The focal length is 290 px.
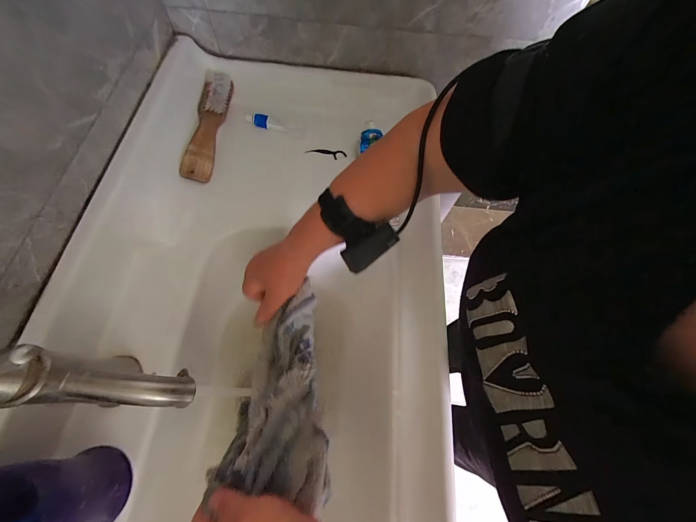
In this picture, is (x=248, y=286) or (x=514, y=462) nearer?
(x=514, y=462)

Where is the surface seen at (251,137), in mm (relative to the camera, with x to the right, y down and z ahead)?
(-167, -215, 508)

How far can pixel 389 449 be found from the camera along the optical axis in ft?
1.42

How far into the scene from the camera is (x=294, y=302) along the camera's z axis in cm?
40.7

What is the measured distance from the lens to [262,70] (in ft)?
1.70

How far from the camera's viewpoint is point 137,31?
1.326 feet

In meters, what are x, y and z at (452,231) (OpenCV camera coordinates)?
(0.424, -0.120, 1.192)

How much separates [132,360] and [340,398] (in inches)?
11.55

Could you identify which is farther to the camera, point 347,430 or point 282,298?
point 347,430

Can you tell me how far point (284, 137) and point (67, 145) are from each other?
29.0 cm

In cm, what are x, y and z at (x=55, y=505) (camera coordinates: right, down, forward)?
(-23.9, 20.0, 24.0)

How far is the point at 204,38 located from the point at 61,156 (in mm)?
307

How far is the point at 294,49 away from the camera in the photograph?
0.50m

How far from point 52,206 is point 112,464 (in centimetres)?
28.4

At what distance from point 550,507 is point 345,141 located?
0.51 meters

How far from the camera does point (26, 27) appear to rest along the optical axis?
278 millimetres

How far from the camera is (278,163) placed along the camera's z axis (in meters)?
0.52

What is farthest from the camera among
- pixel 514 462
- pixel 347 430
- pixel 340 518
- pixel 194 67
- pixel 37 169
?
pixel 194 67

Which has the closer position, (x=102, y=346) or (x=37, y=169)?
(x=37, y=169)

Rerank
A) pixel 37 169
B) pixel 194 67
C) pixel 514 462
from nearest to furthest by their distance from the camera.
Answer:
pixel 514 462, pixel 37 169, pixel 194 67

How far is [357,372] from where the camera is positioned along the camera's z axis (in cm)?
49.5

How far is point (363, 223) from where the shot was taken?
1.118 ft

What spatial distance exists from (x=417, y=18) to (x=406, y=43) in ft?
0.11
